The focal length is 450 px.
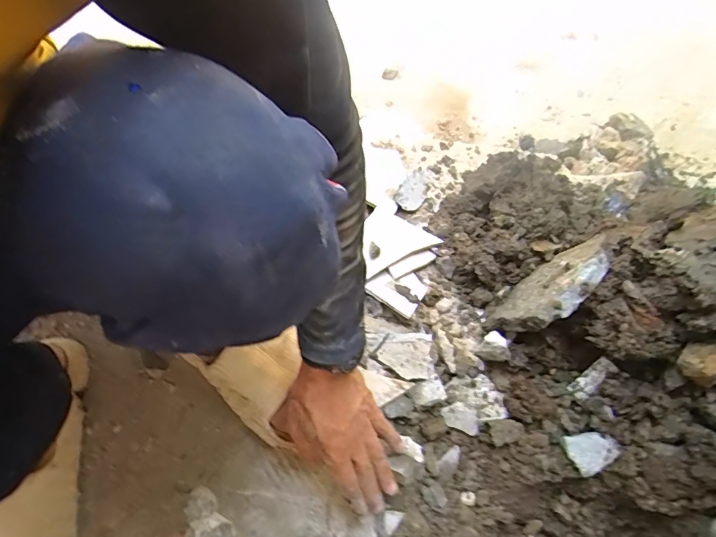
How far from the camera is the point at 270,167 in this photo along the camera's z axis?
0.168 metres

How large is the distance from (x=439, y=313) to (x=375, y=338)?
10.7 cm

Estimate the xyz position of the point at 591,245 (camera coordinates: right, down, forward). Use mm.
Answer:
(314, -31, 612)

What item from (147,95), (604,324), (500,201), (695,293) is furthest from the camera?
(500,201)

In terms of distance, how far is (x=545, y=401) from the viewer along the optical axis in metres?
0.600

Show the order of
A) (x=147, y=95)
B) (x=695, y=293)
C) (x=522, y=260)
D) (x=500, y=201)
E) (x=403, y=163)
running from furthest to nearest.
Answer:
(x=403, y=163) > (x=500, y=201) > (x=522, y=260) > (x=695, y=293) > (x=147, y=95)

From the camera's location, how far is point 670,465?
1.884ft

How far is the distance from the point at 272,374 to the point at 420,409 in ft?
0.656

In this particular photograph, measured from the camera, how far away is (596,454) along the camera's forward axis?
588 mm

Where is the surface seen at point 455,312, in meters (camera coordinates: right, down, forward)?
(0.142, 0.064, 0.659)

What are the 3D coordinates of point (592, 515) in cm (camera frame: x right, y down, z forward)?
(33.5, 35.4, 65.0)

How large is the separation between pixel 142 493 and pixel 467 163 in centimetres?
72.9

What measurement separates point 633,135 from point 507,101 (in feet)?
1.046

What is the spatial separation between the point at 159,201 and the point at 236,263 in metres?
0.034

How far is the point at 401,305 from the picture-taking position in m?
0.622

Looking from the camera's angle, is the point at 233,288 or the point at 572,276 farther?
the point at 572,276

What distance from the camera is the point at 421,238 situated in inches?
27.92

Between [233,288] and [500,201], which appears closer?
[233,288]

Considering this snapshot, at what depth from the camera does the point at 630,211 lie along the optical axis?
792 mm

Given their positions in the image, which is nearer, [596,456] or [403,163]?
[596,456]

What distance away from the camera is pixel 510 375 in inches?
24.17

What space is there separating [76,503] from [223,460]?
6.29 inches

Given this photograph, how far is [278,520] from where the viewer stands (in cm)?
51.1
